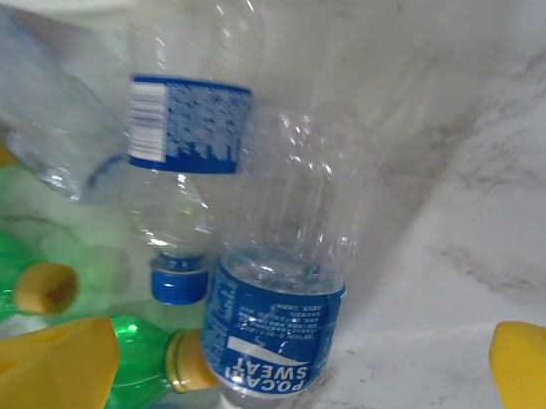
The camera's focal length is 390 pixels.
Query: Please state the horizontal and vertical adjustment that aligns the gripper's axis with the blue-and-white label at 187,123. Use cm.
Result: It's 5.2 centimetres to the left and 2.6 centimetres up.
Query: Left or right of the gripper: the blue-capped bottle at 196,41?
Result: Left, judging by the image.
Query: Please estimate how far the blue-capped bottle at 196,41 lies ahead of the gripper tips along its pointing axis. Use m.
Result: It's 0.171 metres.
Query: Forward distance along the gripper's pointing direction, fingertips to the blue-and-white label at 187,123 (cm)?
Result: Roughly 10.0 centimetres ahead of the tips.
